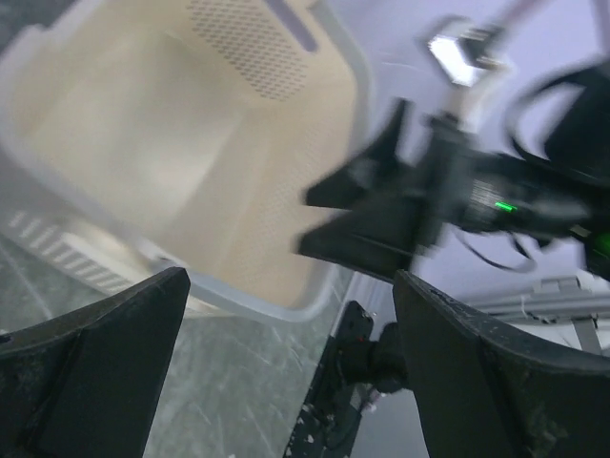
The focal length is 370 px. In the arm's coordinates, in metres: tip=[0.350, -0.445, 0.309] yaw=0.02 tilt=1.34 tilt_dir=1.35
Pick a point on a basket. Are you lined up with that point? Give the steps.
Basket: pixel (192, 142)
Where the gripper would land if it went straight down: (82, 330)
Offset right in the picture: about 0.082 m
Offset up in the picture: about 0.246 m
Picture right, in the arm's axes = (cos(yaw), sin(yaw)) = (cos(0.02), sin(0.02)) = (1.000, 0.020)
Picture up, in the arm's axes = (-sin(yaw), cos(yaw)) = (-0.020, 1.000)
Move = offset right * picture right + offset up * picture up = 0.082 * (1.000, 0.020) + 0.246 * (-0.020, 1.000) = (0.077, 0.248) m
New position = tip + move = (0.350, -0.445) + (0.077, 0.248) = (0.427, -0.197) m
Distance to move = sqrt(0.077^2 + 0.248^2) = 0.260 m
Lined up (within 0.02 m)? 0.260 >= 0.02, so no
